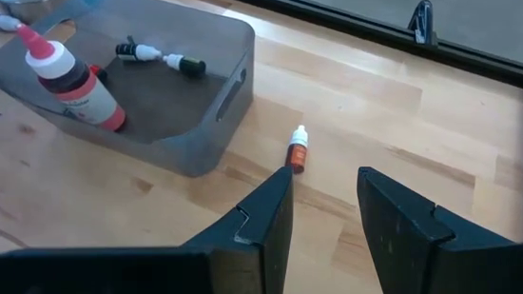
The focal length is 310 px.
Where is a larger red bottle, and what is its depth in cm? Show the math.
Position in the image: (67, 78)
Opposite edges: (54, 93), (83, 62)
Size in the image = √((83 - 54)² + (93 - 62)²) = 42 px
Actual size ≈ 3.4 cm
Distance = focal length × actual size / size in the image = 310 × 3.4 / 42 = 25.1 cm
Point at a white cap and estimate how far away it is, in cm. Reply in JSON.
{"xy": [299, 136], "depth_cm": 29.9}
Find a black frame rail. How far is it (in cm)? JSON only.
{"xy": [415, 40], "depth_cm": 37.4}
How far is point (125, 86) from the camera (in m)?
0.344
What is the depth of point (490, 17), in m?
1.830
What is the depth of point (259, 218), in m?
0.068
